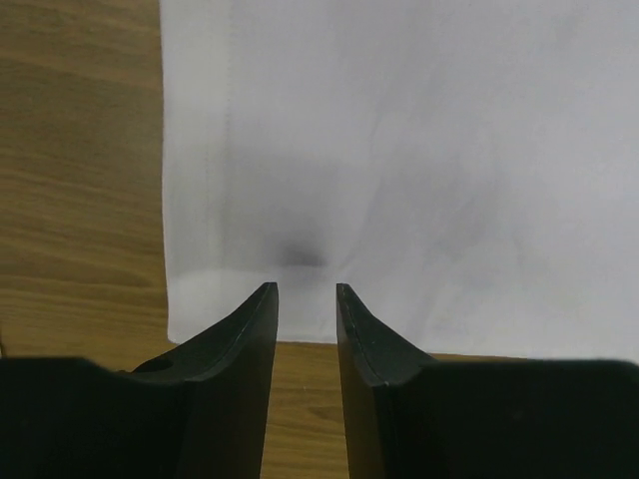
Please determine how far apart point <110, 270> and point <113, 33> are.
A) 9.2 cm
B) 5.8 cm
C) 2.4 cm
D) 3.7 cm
A) 9.2 cm
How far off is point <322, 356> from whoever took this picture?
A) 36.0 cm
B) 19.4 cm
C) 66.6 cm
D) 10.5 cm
B) 19.4 cm
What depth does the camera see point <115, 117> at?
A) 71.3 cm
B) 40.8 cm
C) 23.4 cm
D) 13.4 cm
D) 13.4 cm
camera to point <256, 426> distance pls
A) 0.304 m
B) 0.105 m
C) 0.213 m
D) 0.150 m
B) 0.105 m
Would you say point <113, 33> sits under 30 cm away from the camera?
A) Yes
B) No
A) Yes
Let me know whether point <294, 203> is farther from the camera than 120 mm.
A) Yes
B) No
A) Yes
